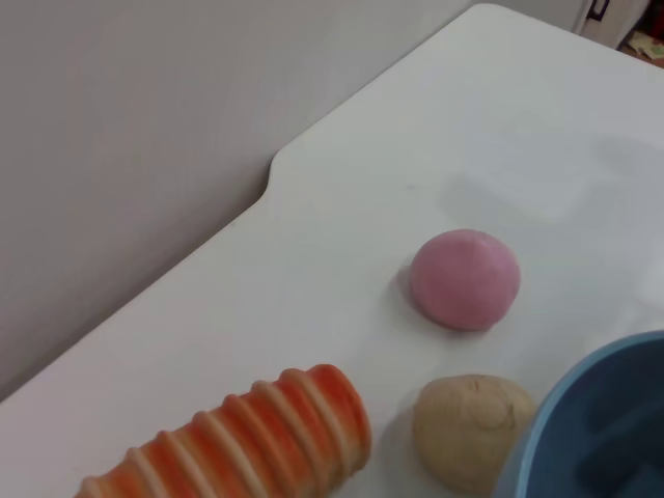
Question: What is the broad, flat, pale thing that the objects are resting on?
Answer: It is a white tabletop or counter.

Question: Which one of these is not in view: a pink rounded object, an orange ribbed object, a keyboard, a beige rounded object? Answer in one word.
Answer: Keyboard

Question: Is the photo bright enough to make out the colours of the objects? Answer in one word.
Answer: Yes

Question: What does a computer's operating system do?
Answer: It manages the computer's hardware and lets other programs run on it.

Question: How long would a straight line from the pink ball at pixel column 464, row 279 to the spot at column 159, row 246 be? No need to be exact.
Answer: Approximately 0.20 m.

